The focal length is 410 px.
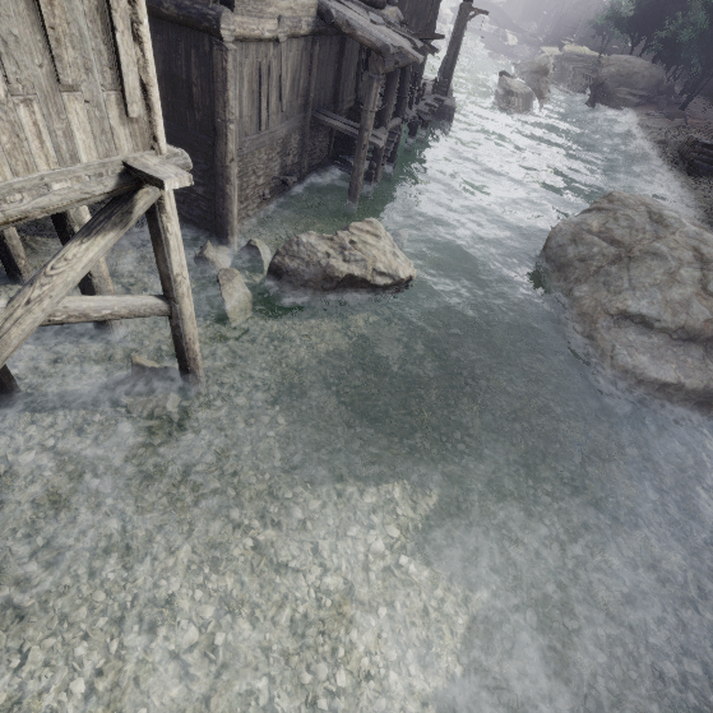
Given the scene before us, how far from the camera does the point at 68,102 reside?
161 inches

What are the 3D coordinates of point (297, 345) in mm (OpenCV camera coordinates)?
(-1441, -280, 9985)

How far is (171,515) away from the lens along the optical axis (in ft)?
21.5

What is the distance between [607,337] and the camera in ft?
36.5

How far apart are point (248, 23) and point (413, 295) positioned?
7.88m

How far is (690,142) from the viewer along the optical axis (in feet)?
95.0

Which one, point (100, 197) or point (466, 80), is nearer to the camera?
point (100, 197)

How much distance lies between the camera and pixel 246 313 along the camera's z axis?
10.2 m

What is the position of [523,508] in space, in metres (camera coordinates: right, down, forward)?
(3.29, 2.99, 8.08)

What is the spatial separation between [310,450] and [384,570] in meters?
2.52

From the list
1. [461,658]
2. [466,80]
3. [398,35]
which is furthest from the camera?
[466,80]

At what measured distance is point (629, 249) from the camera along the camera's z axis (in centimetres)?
1264

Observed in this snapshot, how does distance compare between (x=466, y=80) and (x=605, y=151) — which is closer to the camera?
(x=605, y=151)

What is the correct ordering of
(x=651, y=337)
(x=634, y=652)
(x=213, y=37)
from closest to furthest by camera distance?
(x=634, y=652)
(x=213, y=37)
(x=651, y=337)

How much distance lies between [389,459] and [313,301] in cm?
484

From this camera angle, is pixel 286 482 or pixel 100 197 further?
pixel 286 482

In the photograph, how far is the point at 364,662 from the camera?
18.8 ft

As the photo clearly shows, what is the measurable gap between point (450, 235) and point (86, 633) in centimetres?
1564

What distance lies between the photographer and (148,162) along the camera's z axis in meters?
5.00

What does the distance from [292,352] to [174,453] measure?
3.54m

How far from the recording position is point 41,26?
363 cm

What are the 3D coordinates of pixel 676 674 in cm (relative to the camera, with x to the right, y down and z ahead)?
(496, 492, 637)

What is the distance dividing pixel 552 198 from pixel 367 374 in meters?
18.0
